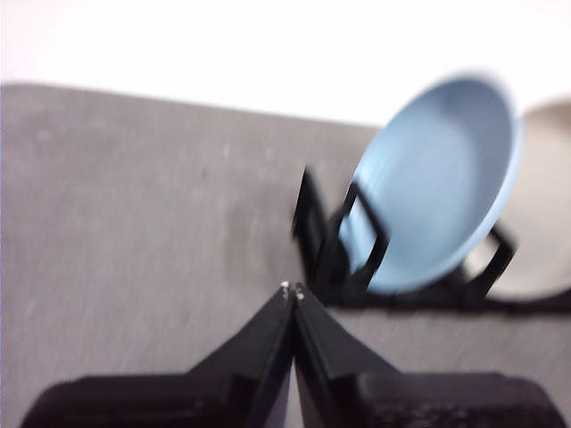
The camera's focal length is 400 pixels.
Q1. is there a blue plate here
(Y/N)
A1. Y

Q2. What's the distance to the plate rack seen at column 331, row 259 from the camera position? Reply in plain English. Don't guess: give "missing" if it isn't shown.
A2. Maybe 33.2 centimetres.

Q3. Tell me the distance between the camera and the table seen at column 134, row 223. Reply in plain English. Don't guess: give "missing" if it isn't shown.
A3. Maybe 40.7 centimetres.

